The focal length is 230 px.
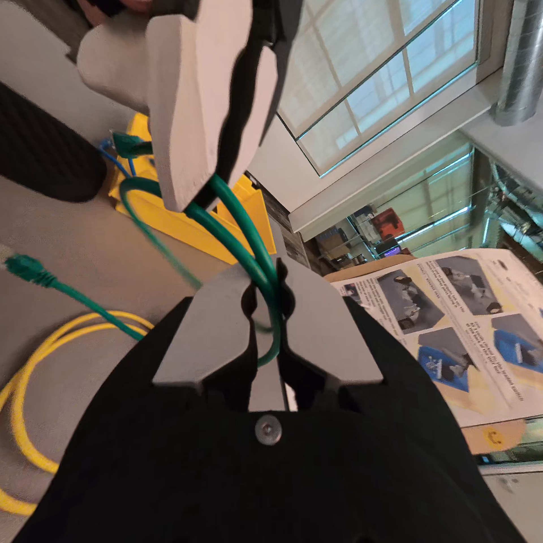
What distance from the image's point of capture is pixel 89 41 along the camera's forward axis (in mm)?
84

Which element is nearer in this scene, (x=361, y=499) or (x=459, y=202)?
(x=361, y=499)

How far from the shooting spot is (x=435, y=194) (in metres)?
4.26

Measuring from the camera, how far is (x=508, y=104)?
7.577 feet

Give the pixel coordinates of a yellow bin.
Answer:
(188, 223)

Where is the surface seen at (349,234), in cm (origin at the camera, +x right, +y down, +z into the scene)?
(144.4, -69.7, 423.8)

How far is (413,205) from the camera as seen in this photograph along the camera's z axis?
4415 mm

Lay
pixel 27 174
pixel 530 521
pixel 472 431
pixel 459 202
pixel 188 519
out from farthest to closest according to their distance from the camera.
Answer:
pixel 459 202 > pixel 530 521 > pixel 472 431 > pixel 27 174 > pixel 188 519

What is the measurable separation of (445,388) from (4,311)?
1.830ft

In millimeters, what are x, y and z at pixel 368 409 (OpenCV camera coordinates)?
(24, 35, 58)

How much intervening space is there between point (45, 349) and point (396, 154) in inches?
147.82

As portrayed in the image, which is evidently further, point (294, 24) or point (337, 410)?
point (294, 24)

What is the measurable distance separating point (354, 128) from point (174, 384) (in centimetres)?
363.6

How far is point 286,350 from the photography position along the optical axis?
73 mm

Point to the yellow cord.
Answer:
(20, 411)

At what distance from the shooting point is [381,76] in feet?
8.33

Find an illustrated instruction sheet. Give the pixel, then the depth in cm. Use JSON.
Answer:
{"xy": [458, 332], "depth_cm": 39.3}

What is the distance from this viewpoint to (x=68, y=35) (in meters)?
1.53

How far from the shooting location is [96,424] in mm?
55

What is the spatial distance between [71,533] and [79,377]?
250 mm
